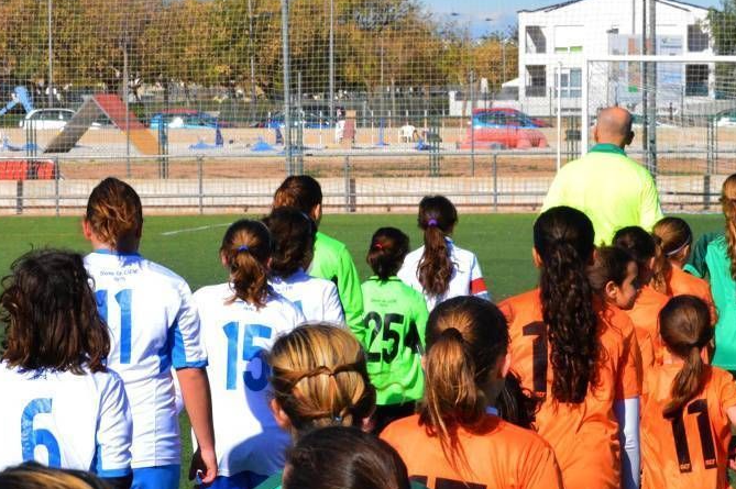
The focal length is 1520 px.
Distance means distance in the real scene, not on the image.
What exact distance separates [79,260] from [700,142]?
28.1 m

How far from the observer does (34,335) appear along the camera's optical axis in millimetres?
4582

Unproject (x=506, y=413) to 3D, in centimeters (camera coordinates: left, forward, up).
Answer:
(-41, 445, -50)

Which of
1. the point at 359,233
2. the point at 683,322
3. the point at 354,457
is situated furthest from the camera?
the point at 359,233

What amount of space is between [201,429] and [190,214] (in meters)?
25.8

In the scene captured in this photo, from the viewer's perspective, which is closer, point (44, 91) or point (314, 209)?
point (314, 209)

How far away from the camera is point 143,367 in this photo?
18.1 ft

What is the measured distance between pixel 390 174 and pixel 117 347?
28097 millimetres

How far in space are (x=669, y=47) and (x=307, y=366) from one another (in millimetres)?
40738

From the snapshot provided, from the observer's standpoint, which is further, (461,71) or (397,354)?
(461,71)

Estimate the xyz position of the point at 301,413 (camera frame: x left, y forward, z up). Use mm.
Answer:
(150, 3439, -384)

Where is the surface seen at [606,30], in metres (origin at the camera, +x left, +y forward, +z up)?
(-6.10, 38.88, 5.48)

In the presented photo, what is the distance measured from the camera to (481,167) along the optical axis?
35481mm

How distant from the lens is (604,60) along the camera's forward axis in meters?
26.5

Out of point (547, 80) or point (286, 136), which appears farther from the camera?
point (547, 80)

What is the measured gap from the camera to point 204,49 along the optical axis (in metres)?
33.0

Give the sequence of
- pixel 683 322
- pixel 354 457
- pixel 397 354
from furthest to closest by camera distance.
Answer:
pixel 397 354 → pixel 683 322 → pixel 354 457

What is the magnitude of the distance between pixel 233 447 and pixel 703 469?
5.95 ft

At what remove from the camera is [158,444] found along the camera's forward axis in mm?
5548

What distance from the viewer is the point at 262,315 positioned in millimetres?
5826

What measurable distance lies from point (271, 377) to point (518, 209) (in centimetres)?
2822

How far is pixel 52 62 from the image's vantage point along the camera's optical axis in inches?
1254

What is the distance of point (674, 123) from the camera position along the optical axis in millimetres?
31090
